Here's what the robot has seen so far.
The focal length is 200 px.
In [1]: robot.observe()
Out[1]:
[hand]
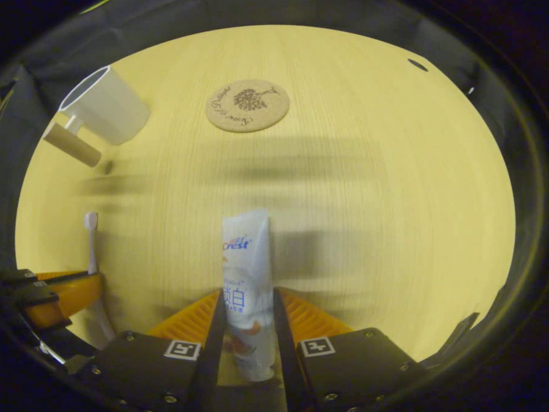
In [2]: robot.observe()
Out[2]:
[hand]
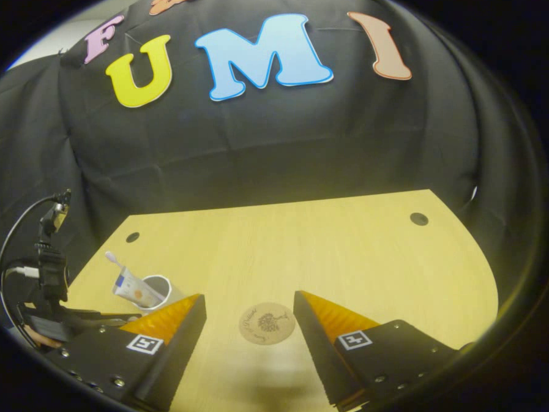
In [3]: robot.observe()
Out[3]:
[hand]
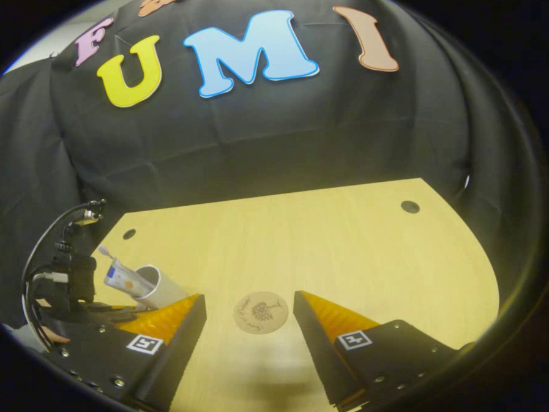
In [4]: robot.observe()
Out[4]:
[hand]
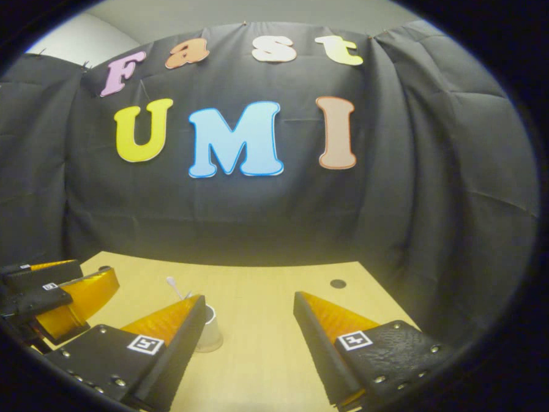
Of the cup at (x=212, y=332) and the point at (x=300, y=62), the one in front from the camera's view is the cup at (x=212, y=332).
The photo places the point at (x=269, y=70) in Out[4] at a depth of 25 in.
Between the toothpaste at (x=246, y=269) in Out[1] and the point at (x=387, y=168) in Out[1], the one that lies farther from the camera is the point at (x=387, y=168) in Out[1].
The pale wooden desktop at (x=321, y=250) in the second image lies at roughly 16 in from the camera.
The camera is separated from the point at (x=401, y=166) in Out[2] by 20 in.
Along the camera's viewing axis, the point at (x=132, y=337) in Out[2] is 2 in out.
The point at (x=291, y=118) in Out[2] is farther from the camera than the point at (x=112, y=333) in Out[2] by 17 in.
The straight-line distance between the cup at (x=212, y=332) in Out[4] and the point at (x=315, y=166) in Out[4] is 25 in.
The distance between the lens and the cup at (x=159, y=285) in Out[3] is 9 in.
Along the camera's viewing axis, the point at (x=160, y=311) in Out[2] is 4 in out.
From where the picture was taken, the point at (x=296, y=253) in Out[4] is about 29 in away.
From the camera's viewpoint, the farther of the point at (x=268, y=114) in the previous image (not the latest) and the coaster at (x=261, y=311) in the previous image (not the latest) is the point at (x=268, y=114) in the previous image (not the latest).
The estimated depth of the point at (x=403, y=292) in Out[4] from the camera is 24 in.
